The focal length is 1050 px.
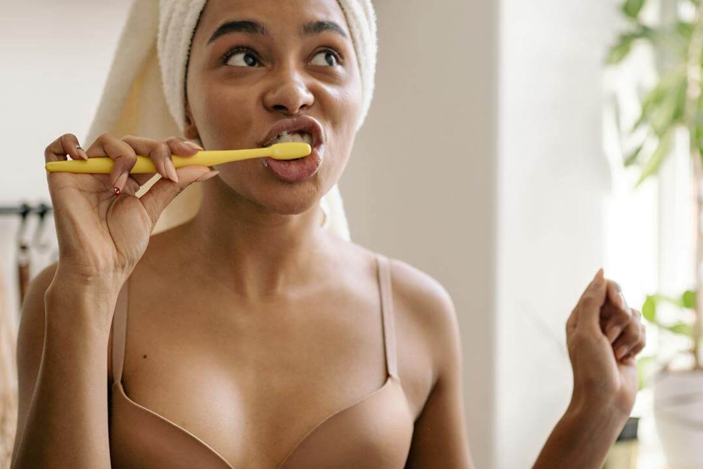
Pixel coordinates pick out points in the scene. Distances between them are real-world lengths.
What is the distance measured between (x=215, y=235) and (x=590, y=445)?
16.6 inches

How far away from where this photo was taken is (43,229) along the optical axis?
1374 mm

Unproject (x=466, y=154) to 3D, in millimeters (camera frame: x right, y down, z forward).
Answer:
(178, -125, 1625)

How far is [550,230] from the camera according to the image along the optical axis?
1724 millimetres

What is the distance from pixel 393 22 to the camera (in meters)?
1.71

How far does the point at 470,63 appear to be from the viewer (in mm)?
1606

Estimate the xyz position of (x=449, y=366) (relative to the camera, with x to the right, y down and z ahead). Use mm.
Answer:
(104, 140, 1120)

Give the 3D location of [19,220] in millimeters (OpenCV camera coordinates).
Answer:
(-414, -18, 1357)

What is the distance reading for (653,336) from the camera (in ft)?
6.39

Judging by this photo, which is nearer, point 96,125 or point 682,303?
point 96,125

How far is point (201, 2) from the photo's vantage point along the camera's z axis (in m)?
0.97

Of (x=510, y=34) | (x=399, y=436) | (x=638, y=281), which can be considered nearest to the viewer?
(x=399, y=436)

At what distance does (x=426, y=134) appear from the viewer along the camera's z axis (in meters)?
1.68

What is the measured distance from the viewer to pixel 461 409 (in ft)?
3.70

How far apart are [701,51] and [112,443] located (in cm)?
134

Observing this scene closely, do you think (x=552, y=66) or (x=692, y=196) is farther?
(x=692, y=196)

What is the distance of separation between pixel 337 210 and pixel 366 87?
0.60ft

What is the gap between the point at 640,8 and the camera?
1861 millimetres

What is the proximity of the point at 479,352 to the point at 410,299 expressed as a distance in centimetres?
52

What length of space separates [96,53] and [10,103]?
160mm

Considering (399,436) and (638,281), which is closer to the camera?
(399,436)

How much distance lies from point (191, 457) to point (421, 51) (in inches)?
36.8

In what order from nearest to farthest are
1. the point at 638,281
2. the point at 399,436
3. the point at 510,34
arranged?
the point at 399,436
the point at 510,34
the point at 638,281
